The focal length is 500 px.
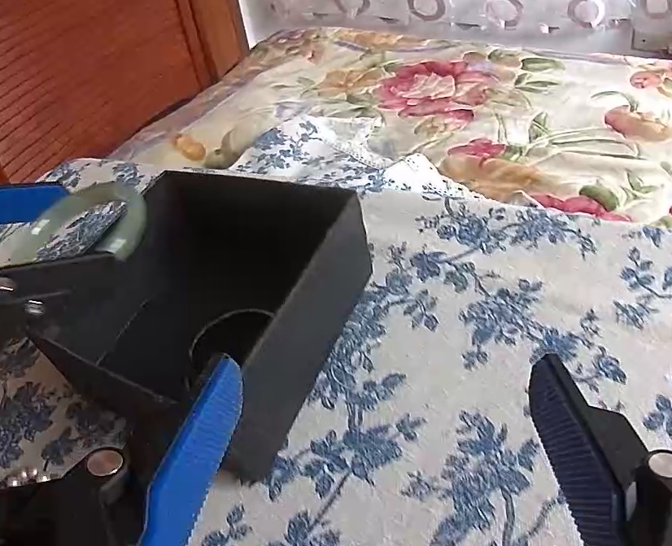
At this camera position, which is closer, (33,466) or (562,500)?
(562,500)

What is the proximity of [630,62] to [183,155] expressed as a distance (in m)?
1.040

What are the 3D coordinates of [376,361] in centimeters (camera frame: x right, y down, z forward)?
(1.8, 4.1, 22.9)

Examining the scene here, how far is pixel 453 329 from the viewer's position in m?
0.232

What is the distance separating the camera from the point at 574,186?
2.333 feet

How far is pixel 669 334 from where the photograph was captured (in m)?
0.199

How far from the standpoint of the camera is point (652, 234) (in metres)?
0.244

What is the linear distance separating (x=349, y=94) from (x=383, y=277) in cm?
94.3

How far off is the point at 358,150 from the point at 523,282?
2.241 feet

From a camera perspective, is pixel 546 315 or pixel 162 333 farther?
pixel 162 333

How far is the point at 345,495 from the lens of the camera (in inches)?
7.26

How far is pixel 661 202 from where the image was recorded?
0.652m

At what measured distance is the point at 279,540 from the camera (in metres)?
0.175

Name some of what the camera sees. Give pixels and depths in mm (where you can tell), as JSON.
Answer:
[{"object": "jade bangle", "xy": [119, 217]}, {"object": "blue-flowered cloth", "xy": [551, 338], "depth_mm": 216}]

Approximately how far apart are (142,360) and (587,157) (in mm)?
782

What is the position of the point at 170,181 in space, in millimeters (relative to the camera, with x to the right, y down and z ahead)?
(-98, -52, 280)

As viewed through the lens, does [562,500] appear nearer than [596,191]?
Yes

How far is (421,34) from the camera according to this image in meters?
1.920
